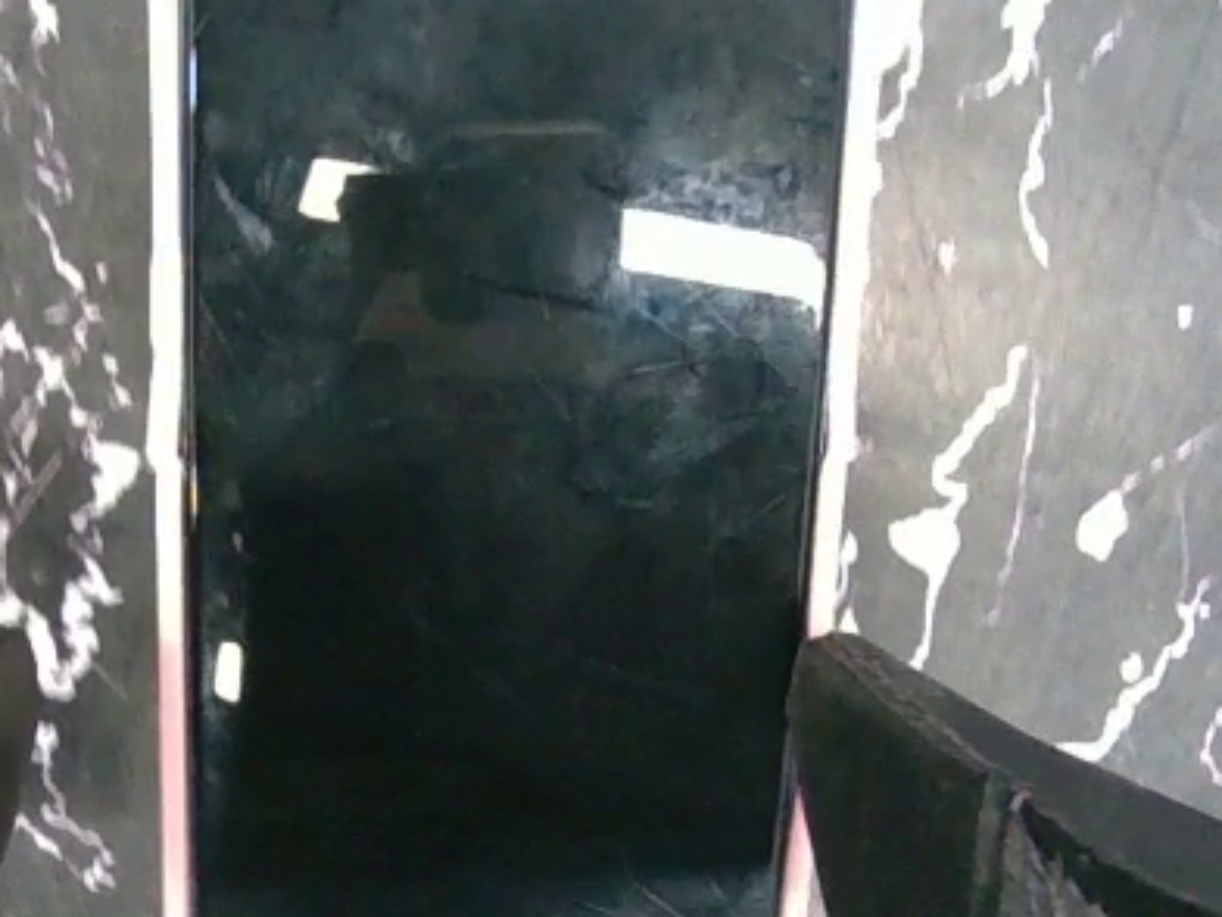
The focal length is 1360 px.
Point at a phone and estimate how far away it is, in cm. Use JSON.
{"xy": [515, 173], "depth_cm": 14.7}
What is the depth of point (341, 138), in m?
0.147
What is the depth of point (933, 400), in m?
0.158
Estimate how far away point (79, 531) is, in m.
0.162
